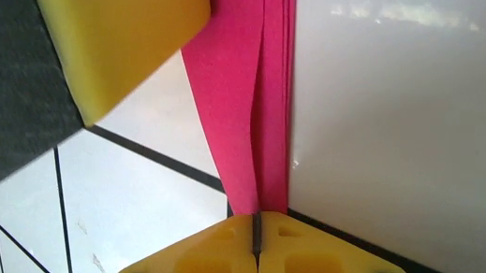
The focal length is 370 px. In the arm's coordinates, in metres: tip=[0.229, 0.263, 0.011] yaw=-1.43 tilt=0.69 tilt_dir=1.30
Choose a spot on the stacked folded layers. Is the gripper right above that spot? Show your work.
Stacked folded layers: pixel (263, 58)
Going straight down, the gripper lands at: (266, 229)
Gap right in the picture ≈ 0.002 m
Gap up in the picture ≈ 0.045 m
Picture right, in the arm's axes = (cos(yaw), sin(yaw)) = (cos(-1.43), sin(-1.43)) = (0.140, -0.990)
Picture up, in the arm's axes = (-sin(yaw), cos(yaw)) = (0.990, 0.140)
Move = gap right · picture right + gap up · picture up = 0.002 · (0.140, -0.990) + 0.045 · (0.990, 0.140) = (0.045, 0.004) m
Goal = tip + move = (0.229, 0.263) + (0.045, 0.004) = (0.274, 0.267) m
Distance to move = √(0.045² + 0.004²) = 0.045 m
Lined up (within 0.02 m)? 0.045 ≥ 0.02, so no
